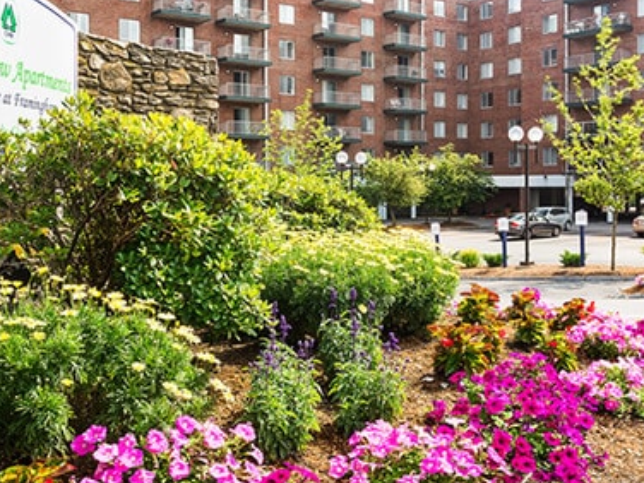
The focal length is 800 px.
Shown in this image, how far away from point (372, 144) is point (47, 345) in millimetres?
56975

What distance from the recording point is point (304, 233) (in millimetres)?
9607

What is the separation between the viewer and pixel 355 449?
4.66 meters

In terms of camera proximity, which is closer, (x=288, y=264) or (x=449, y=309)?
(x=288, y=264)

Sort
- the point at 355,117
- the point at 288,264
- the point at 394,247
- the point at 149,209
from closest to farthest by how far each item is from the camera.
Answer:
the point at 149,209
the point at 288,264
the point at 394,247
the point at 355,117

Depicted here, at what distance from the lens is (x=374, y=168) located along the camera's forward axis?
159ft

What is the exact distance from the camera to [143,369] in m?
4.18

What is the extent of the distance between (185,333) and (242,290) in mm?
1308

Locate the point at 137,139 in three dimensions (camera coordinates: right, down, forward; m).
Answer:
(-1.37, -0.76, 6.05)

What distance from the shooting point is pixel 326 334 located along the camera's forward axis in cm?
613

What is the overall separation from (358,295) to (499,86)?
5903 cm

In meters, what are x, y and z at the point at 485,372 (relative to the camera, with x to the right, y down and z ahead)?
(1.25, 1.00, 6.07)

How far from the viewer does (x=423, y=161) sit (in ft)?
168

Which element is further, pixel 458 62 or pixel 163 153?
pixel 458 62

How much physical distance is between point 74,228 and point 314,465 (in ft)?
9.55

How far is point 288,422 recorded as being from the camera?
4643mm

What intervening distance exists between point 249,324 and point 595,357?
128 inches

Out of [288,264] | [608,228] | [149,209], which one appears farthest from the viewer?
[608,228]

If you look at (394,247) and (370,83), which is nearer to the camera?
(394,247)

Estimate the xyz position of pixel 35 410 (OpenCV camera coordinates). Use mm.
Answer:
(-1365, 803, 3964)

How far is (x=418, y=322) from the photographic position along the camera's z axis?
26.2 feet

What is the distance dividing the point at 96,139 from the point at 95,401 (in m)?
2.35

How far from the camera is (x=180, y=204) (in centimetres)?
606
